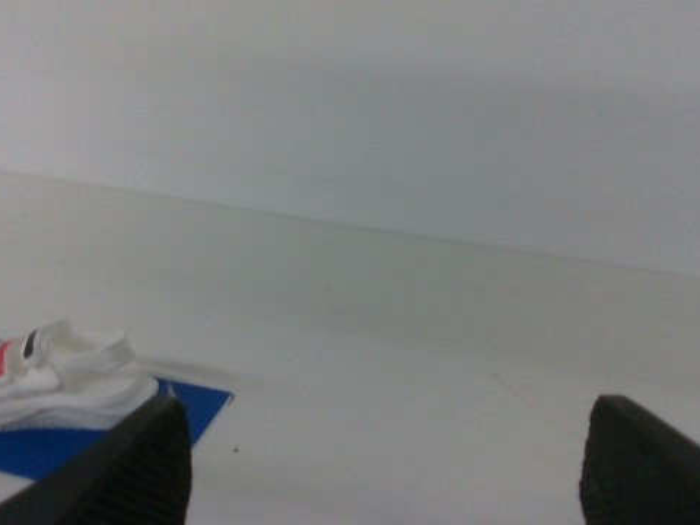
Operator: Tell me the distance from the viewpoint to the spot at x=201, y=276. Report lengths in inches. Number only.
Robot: 23.1
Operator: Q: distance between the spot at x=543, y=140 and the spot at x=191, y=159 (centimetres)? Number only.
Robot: 36.1
